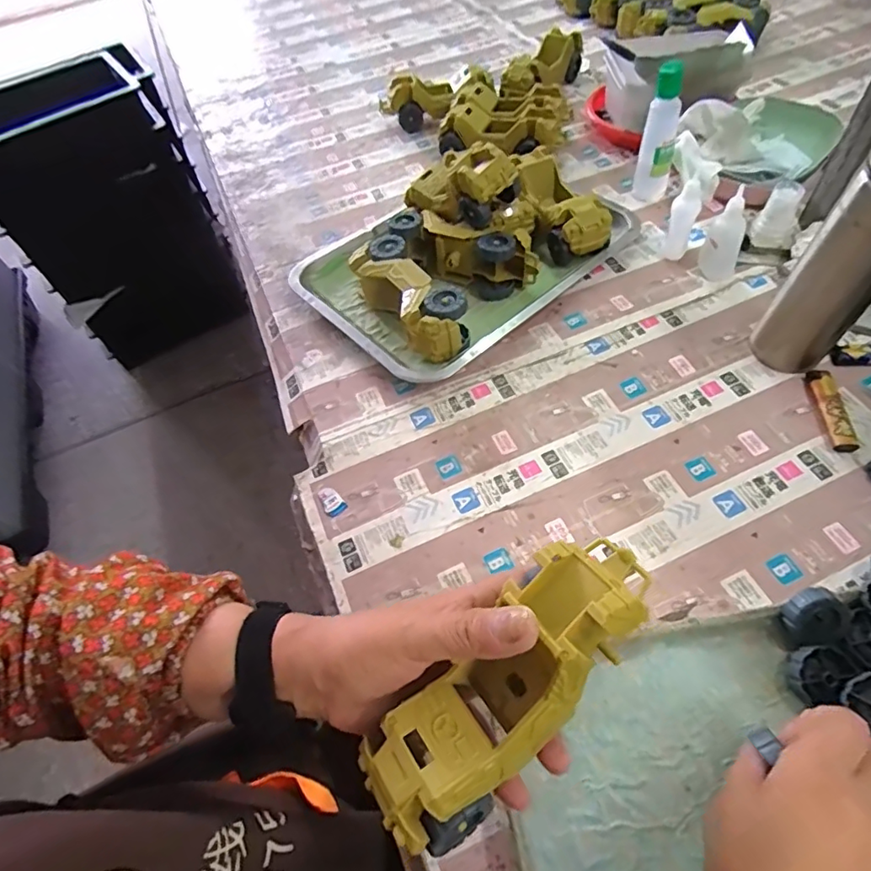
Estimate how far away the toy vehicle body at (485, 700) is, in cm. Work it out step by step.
Opposite edges: (628, 549), (385, 827)
True size ≈ 18.3 cm
Size in the image = √((628 - 385)² + (827 - 549)²) = 369 px
Focal length ≈ 530 px
Distance from the camera = focal length · true size / size in the image = 530 · 18.3 / 369 = 26.3 cm
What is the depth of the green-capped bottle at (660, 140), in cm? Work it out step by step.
Opposite edges: (674, 59), (647, 203)
True size ≈ 16.9 cm
Size in the image = √((674 - 647)² + (203 - 59)²) = 147 px
Distance from the camera = focal length · true size / size in the image = 530 · 16.9 / 147 = 60.9 cm
